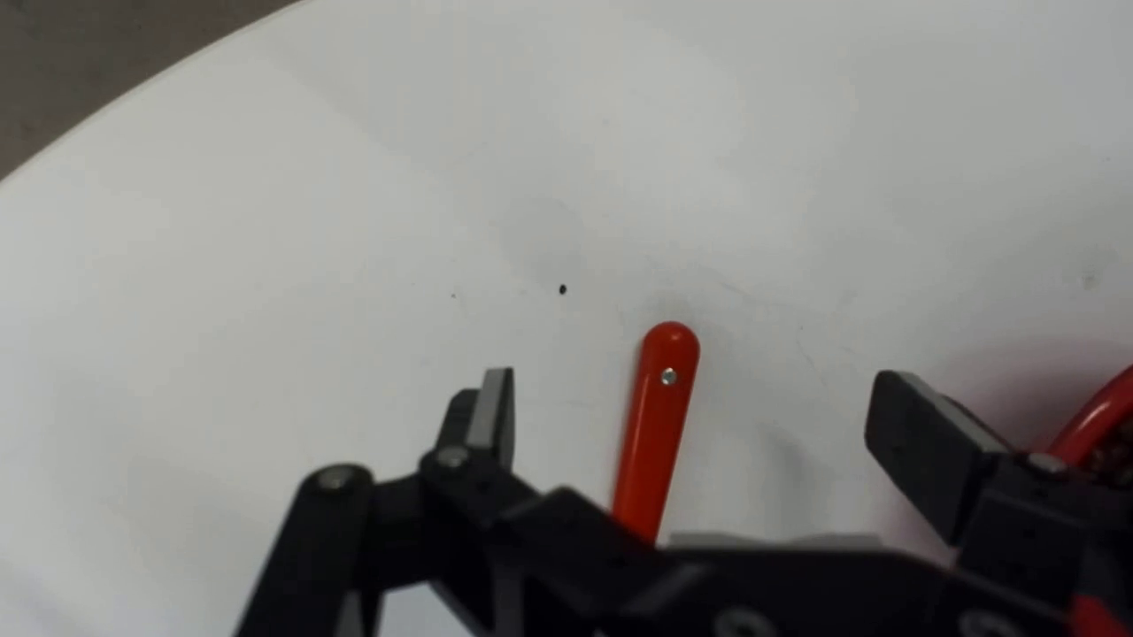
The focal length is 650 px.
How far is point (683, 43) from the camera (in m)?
0.22
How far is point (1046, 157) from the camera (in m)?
0.21
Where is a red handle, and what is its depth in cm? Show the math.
Location: (670, 346)
Edges: (627, 425), (680, 435)
Apparent size = √((680 - 627)² + (435 - 425)²) = 54 px
True size ≈ 1.7 cm
Distance = focal length × true size / apparent size = 650 × 1.7 / 54 = 20.5 cm
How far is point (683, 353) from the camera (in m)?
0.20
